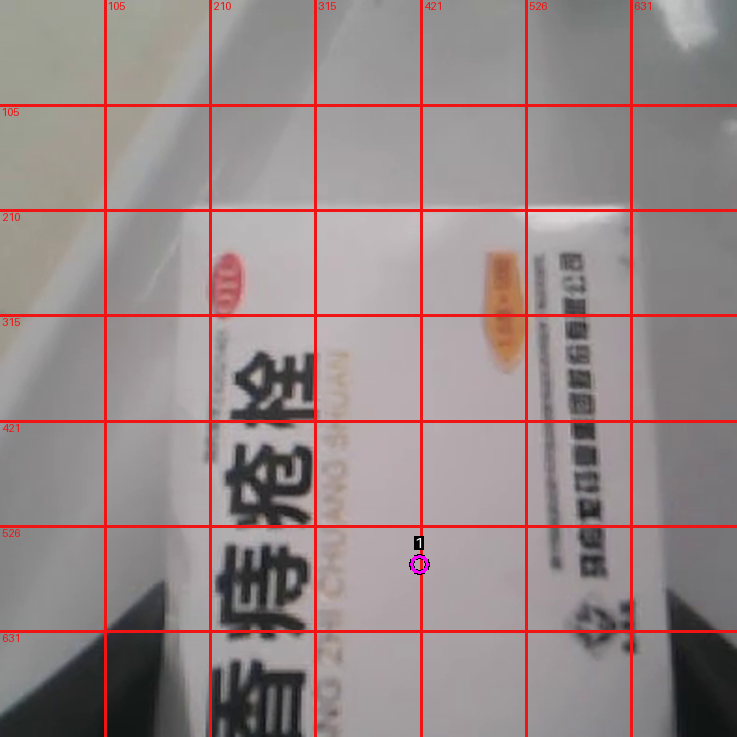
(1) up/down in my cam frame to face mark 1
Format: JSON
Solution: {"estimate": "up"}
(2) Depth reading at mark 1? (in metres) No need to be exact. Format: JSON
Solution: {"estimate_m": 0.10}
